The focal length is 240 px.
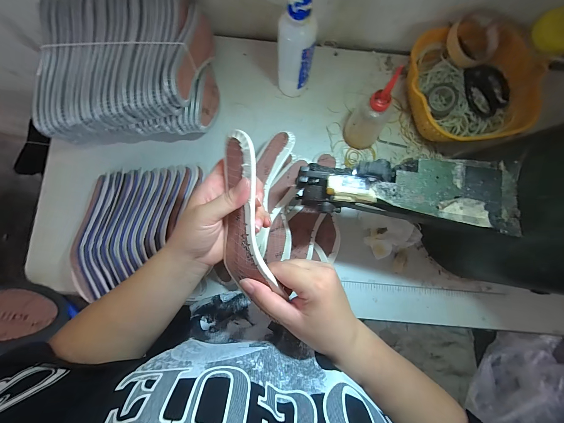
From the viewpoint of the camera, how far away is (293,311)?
0.240m

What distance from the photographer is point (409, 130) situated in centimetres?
47.6

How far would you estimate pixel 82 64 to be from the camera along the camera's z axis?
1.111 feet

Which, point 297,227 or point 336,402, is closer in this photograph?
point 336,402

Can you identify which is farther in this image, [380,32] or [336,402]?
[380,32]

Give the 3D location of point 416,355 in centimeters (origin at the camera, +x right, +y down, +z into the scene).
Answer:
(63.3, 67.8, 114.9)

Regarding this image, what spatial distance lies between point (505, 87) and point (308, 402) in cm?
58.2

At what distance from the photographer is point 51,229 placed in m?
0.445

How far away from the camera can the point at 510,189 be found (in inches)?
11.07

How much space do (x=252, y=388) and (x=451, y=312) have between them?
411 mm

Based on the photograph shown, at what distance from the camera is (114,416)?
0.176 m

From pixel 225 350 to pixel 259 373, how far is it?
0.155ft

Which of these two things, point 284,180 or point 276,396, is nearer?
point 276,396

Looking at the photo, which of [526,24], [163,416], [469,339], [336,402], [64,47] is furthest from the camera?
[469,339]

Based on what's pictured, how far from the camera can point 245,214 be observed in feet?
0.828

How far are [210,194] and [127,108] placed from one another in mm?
207

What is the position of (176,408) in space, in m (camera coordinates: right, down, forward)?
(-0.077, 0.144, 0.178)

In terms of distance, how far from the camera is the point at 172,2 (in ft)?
1.140

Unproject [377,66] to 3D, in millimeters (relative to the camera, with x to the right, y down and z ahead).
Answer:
(192, -290, 489)

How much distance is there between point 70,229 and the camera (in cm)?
45.4

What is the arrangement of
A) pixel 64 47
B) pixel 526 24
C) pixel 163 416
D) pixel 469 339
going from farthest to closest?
pixel 469 339, pixel 526 24, pixel 64 47, pixel 163 416

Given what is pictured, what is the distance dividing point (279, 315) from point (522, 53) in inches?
22.84

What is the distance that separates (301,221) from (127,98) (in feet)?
1.015
